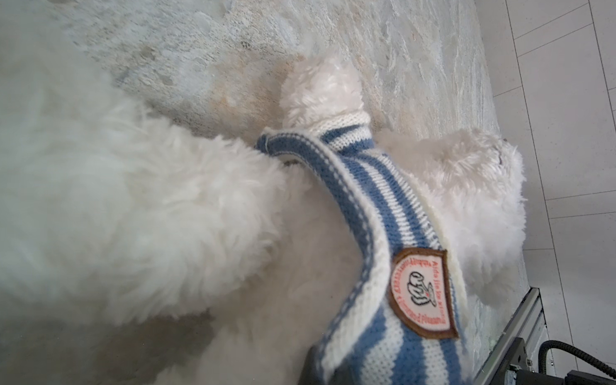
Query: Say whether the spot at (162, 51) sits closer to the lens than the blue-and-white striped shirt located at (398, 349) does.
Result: No.
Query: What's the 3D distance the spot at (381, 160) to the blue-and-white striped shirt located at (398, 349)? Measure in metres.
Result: Approx. 0.076 m.
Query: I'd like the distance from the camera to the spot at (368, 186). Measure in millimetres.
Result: Approx. 113 mm.
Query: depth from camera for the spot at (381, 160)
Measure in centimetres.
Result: Approx. 13.1 cm.
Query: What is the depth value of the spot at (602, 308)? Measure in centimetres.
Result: Approx. 50.5 cm.
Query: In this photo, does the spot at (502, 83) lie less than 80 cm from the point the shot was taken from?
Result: Yes.
